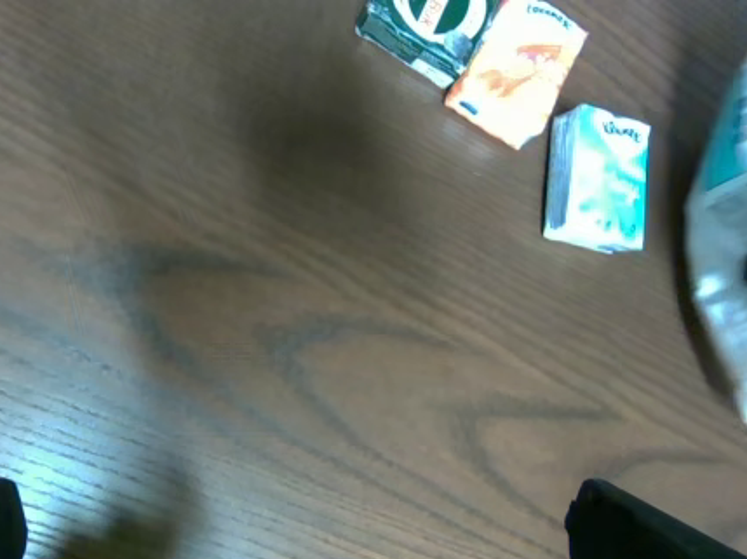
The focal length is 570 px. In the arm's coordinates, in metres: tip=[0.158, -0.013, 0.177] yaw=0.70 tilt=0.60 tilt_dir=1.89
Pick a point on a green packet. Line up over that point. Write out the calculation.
Green packet: at (423, 28)
Going straight down, the gripper lands at: (193, 418)
Gap right in the picture ≈ 0.108 m
Gap up in the picture ≈ 0.200 m
Picture right, in the arm's axes = (cos(yaw), sin(yaw)) = (cos(0.70), sin(0.70)) = (0.765, 0.644)
Picture up, in the arm's axes = (-sin(yaw), cos(yaw)) = (-0.644, 0.765)
Move = gap right * picture right + gap up * picture up = 0.108 * (0.765, 0.644) + 0.200 * (-0.644, 0.765) = (-0.046, 0.223) m
New position = tip + move = (0.158, -0.013) + (-0.046, 0.223) = (0.112, 0.210) m
Length of the move = sqrt((-0.046)^2 + 0.223^2) = 0.228 m
Lined up already (within 0.02 m)? 0.228 >= 0.02, so no
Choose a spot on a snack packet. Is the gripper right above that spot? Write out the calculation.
Snack packet: at (505, 89)
Going straight down, the gripper lands at: (193, 418)
Gap right in the picture ≈ 0.158 m
Gap up in the picture ≈ 0.175 m
Picture right, in the arm's axes = (cos(yaw), sin(yaw)) = (cos(0.70), sin(0.70)) = (0.765, 0.644)
Picture up, in the arm's axes = (-sin(yaw), cos(yaw)) = (-0.644, 0.765)
Move = gap right * picture right + gap up * picture up = 0.158 * (0.765, 0.644) + 0.175 * (-0.644, 0.765) = (0.008, 0.236) m
New position = tip + move = (0.158, -0.013) + (0.008, 0.236) = (0.166, 0.223) m
Length of the move = sqrt(0.008^2 + 0.236^2) = 0.236 m
Lined up (within 0.02 m)? 0.236 >= 0.02, so no
